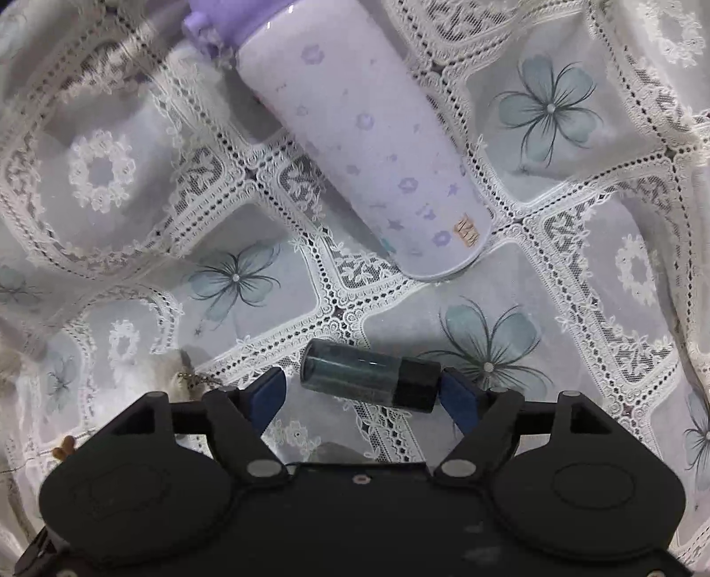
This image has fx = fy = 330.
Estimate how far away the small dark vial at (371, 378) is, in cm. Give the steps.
True size ≈ 2.2 cm
Edge pixels: (367, 403), (377, 353)
Apparent size = √((377 - 367)² + (403 - 353)²) = 51 px
Depth = focal length · true size / apparent size = 330 · 2.2 / 51 = 14.2 cm
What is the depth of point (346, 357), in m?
0.135
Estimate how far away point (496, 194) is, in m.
0.190
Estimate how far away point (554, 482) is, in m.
0.046
